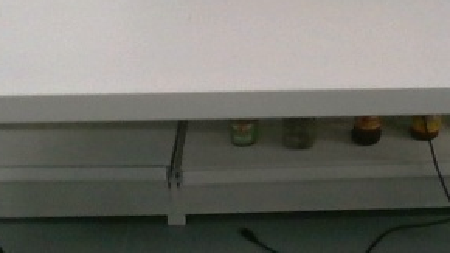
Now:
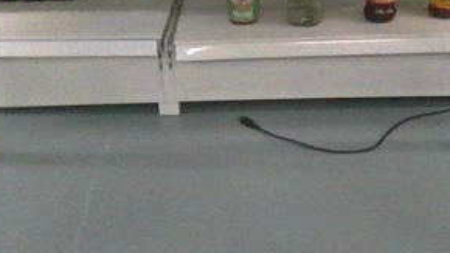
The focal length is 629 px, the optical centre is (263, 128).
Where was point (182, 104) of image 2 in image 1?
[188, 217]
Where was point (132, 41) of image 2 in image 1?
[144, 167]
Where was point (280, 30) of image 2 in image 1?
[276, 153]
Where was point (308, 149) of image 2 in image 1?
out of view
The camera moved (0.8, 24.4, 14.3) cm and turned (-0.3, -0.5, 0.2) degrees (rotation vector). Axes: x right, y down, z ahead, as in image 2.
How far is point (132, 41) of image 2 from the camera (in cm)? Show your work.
Match in image 1: (144, 167)
Lens distortion: small
Corrected for the turn = (144, 167) rotated by (0.3, 0.5, -0.2) degrees = (150, 164)
Parallax in y = 164 − 41 = 123 px
Pixels from centre = 164 − 128 = 36 px
Depth = (focal length × move down − pixels from centre × move ahead) ÷ parallax = (629 × 24.4 − 36 × 14.3) ÷ 123 = (15347.6 − 514.8) ÷ 123 = 14832.8 ÷ 123 = 120.6 cm
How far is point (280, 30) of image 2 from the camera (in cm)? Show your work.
Match in image 1: (276, 153)
Lens distortion: small
Corrected for the turn = (276, 153) rotated by (0.3, 0.5, -0.2) degrees = (282, 150)
Parallax in y = 150 − 30 = 120 px
Pixels from centre = 150 − 128 = 22 px
Depth = (focal length × move down − pixels from centre × move ahead) ÷ parallax = (629 × 24.4 − 22 × 14.3) ÷ 120 = (15347.6 − 314.6) ÷ 120 = 15033 ÷ 120 = 125.3 cm
